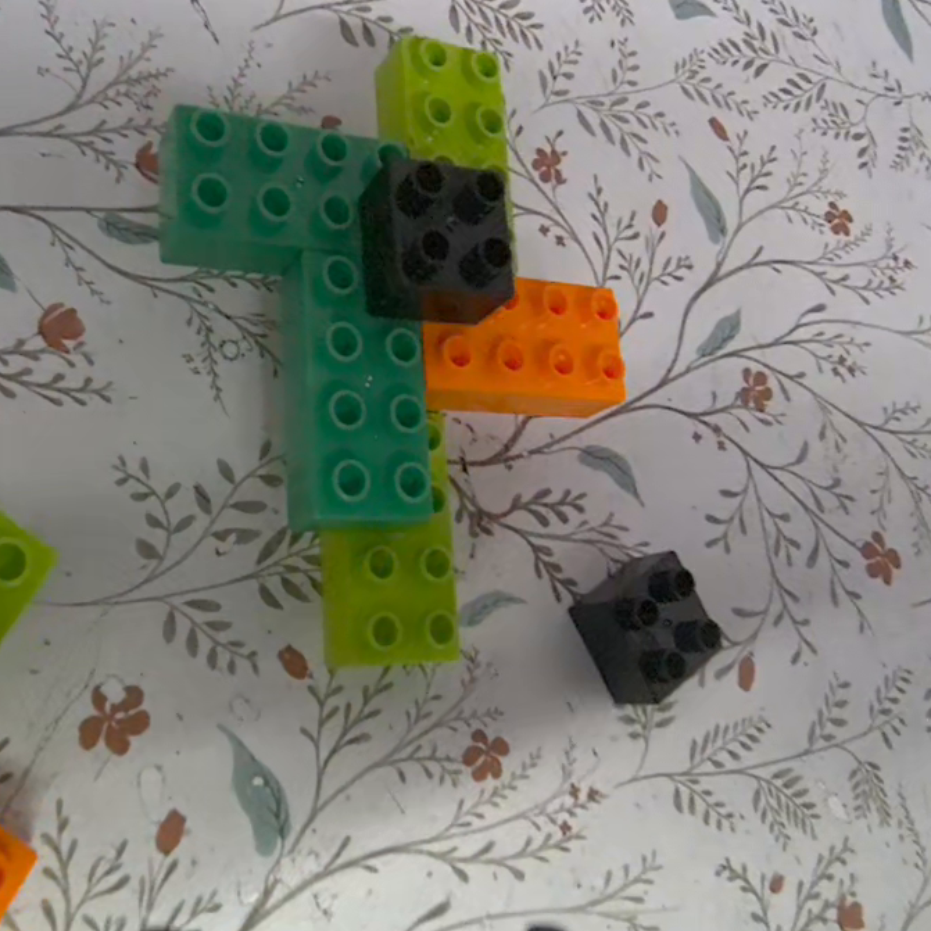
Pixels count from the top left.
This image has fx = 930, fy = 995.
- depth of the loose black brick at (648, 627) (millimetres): 276
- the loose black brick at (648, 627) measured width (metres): 0.038
